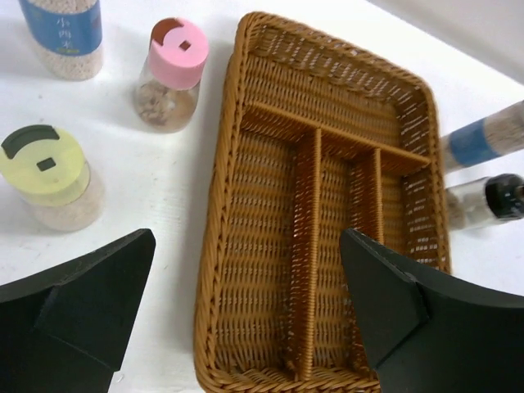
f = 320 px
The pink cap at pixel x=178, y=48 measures 1.8in across.
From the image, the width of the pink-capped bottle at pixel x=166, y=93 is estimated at 2.0in.
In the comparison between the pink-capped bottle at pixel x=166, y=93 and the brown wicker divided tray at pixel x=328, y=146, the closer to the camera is the pink-capped bottle.
